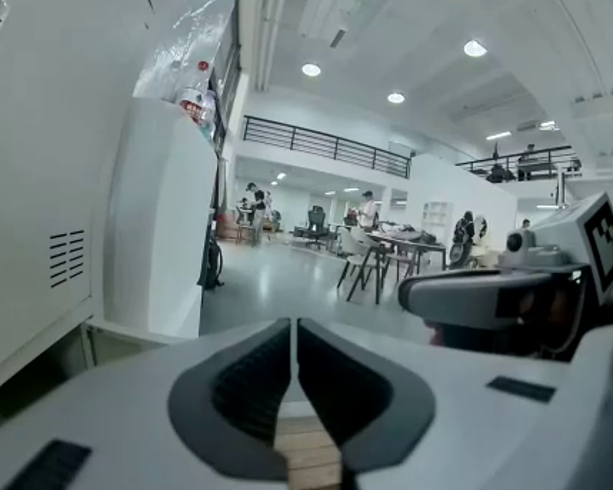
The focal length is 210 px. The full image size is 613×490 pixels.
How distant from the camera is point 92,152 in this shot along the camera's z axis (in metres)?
0.17

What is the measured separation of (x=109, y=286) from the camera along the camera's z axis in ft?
0.92

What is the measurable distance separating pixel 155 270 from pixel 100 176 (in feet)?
0.63

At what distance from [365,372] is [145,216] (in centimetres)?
37.4

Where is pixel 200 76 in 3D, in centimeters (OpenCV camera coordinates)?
(-29.3, -46.7, 44.9)

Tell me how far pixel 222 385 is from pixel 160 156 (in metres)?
0.36

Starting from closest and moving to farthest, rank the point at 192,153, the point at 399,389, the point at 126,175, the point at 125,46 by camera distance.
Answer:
1. the point at 399,389
2. the point at 125,46
3. the point at 126,175
4. the point at 192,153

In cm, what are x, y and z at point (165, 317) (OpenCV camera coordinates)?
(-31.1, 17.3, 42.2)

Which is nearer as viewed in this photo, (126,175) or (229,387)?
(229,387)

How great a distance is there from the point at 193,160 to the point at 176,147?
127 mm

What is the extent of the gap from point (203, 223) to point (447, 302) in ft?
2.41

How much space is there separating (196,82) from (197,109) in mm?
82

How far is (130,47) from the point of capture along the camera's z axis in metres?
0.16

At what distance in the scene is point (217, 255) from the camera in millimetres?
2020

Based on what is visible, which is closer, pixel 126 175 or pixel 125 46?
pixel 125 46

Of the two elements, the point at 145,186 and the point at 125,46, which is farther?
the point at 145,186

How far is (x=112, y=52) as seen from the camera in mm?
135

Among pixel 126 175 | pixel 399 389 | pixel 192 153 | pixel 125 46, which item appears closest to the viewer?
pixel 399 389

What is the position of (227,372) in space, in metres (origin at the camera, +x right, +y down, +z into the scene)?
(-0.026, 0.044, 0.066)

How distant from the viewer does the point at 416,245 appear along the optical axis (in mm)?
2423

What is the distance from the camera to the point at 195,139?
1.338 feet

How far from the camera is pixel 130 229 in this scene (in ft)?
0.94

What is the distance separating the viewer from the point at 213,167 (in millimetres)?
677
